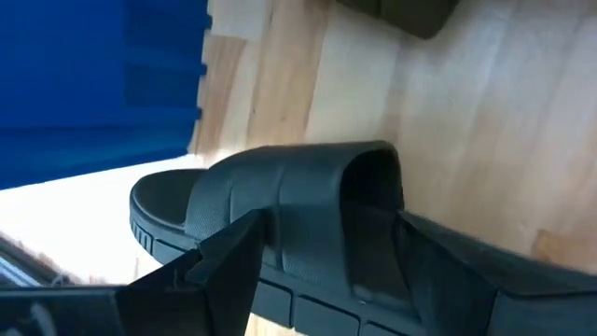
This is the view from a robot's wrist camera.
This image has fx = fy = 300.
distant one of the spot at pixel (44, 135), the spot at pixel (58, 247): the spot at pixel (58, 247)
the spot at pixel (542, 182) depth (from camera): 0.147 meters
farthest of the spot at pixel (276, 172) and the spot at pixel (91, 77): the spot at pixel (91, 77)
depth of the spot at pixel (564, 164): 0.142 meters
distance camera to the spot at pixel (398, 102): 0.166 meters
point-to-point distance the spot at pixel (58, 247)–the spot at pixel (44, 135): 0.275 meters
